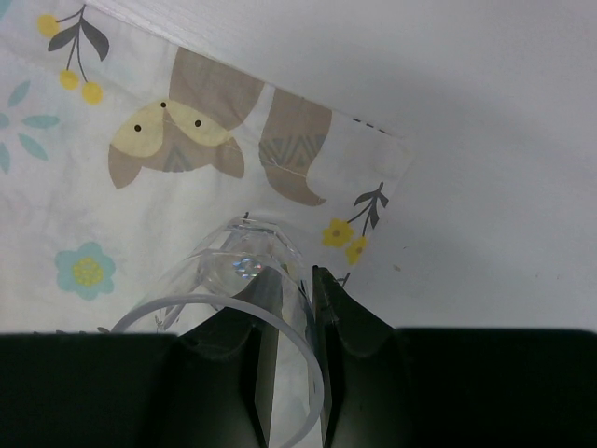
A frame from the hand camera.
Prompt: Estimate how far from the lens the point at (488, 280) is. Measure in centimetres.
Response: It's 19.1 centimetres away.

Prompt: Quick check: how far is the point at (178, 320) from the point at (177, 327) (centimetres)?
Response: 0.4 centimetres or so.

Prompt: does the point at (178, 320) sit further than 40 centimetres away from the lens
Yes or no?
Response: no

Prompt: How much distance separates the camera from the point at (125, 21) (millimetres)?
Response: 134 millimetres, roughly.

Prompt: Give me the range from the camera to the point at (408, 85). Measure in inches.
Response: The depth is 6.1 inches.

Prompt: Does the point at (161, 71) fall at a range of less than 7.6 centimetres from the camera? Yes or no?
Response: no

